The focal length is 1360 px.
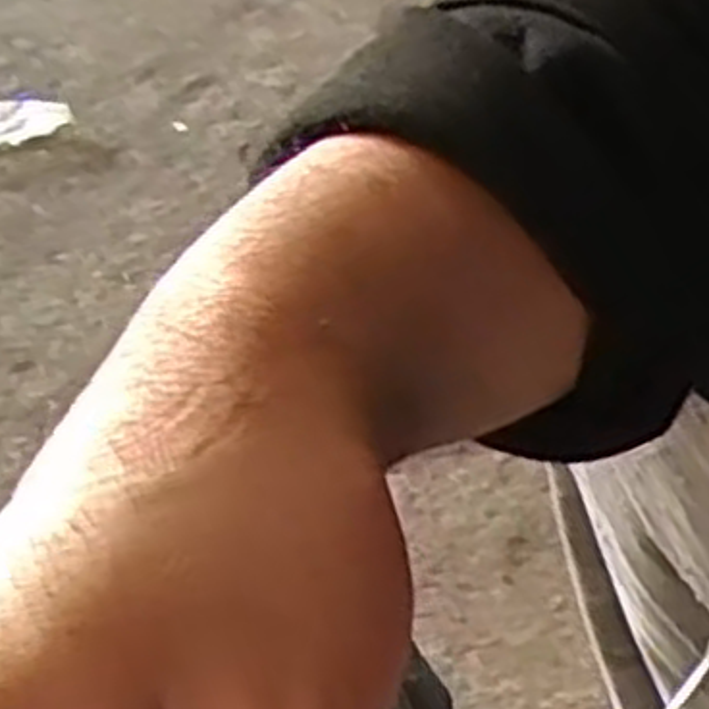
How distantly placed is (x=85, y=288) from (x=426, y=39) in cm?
100.0

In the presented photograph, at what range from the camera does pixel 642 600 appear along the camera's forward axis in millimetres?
478

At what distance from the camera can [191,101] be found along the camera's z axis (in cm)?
145.2

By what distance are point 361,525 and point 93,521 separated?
4.3 cm

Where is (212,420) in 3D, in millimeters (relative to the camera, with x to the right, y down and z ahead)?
(-23, 11, 222)

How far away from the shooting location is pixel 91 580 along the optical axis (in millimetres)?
206

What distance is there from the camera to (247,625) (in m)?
0.206

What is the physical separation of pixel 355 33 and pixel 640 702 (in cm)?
100.7

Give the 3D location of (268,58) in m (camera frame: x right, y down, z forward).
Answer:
(-0.090, -0.307, 1.453)

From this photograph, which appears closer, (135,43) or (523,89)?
(523,89)

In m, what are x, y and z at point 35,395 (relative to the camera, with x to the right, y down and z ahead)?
(-0.271, 0.035, 1.156)

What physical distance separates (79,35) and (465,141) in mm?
1399

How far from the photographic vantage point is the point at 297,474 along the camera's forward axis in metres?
0.221

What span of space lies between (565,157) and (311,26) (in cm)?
121.0

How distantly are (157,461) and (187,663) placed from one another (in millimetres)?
34

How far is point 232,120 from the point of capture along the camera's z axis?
137.4 centimetres

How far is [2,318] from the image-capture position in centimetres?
123.5

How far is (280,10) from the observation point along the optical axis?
154.8 centimetres

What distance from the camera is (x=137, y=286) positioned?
1.240 metres
